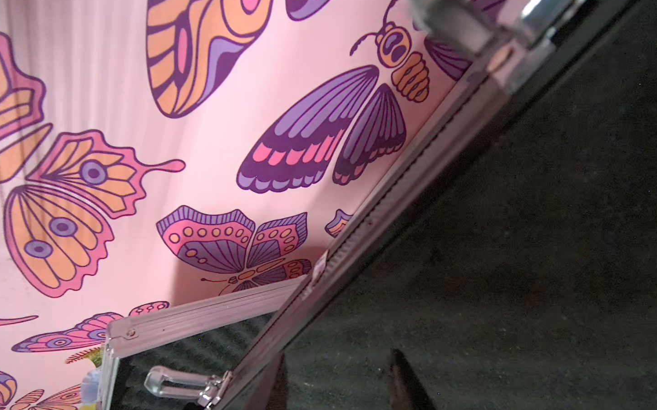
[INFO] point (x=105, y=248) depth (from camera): 31.7 cm
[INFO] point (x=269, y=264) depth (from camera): 44.2 cm
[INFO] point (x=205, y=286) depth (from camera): 43.1 cm
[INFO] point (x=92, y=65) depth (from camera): 19.6 cm
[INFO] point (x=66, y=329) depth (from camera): 39.9 cm
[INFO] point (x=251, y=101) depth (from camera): 24.8 cm
